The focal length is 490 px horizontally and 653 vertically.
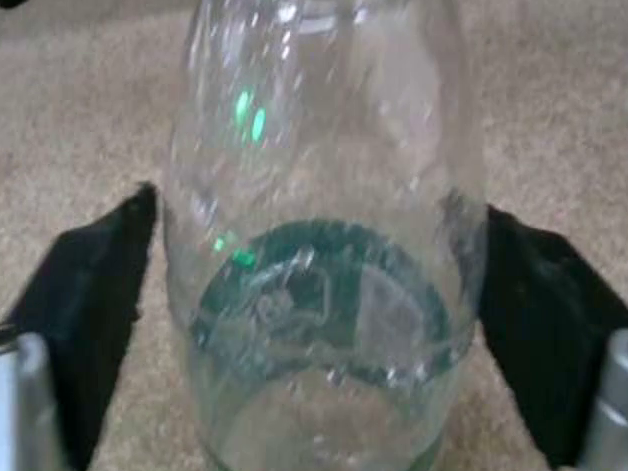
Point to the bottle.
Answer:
(326, 259)

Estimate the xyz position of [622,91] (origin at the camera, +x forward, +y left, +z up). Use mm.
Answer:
(311, -185, 66)

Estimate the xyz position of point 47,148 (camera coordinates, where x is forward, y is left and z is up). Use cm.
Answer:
(29.0, 16.8, 4.1)

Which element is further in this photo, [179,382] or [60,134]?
[60,134]

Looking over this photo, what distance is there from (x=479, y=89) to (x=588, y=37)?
0.297 ft

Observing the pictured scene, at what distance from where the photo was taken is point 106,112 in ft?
1.019

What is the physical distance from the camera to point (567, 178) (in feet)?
0.892

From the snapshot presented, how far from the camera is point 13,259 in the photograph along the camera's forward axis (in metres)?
0.240

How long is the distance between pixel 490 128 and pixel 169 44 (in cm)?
22.9

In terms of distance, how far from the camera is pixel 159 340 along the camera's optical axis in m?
0.222

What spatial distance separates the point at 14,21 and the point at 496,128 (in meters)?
0.379

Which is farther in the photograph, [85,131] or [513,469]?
[85,131]

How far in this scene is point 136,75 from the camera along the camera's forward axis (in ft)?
1.096

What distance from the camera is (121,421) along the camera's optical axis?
0.655 ft

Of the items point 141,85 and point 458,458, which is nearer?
point 458,458

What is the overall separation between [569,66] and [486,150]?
9.0 centimetres

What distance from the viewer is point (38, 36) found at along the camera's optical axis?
367mm

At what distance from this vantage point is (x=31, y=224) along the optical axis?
0.834 ft
